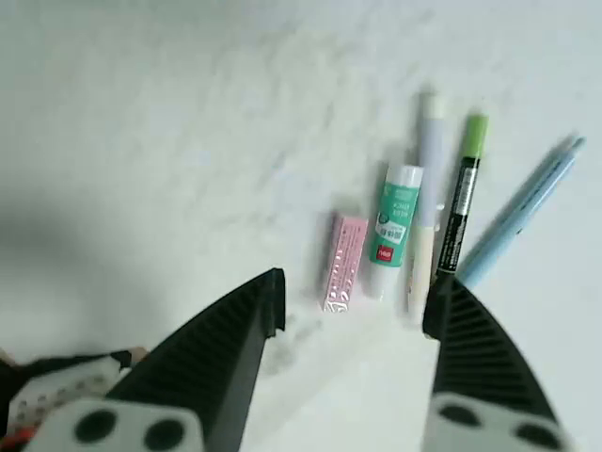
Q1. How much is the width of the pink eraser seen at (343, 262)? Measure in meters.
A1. ~0.019 meters

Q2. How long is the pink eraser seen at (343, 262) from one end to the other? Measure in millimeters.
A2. ~61 millimeters

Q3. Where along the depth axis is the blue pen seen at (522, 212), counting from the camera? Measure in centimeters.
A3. ~27.0 centimeters

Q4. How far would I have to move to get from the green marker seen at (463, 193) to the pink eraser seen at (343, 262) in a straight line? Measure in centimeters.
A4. ~8.4 centimeters

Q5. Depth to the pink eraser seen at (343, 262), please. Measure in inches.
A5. ~10.0 inches

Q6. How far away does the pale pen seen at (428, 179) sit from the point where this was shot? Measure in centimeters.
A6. ~25.8 centimeters

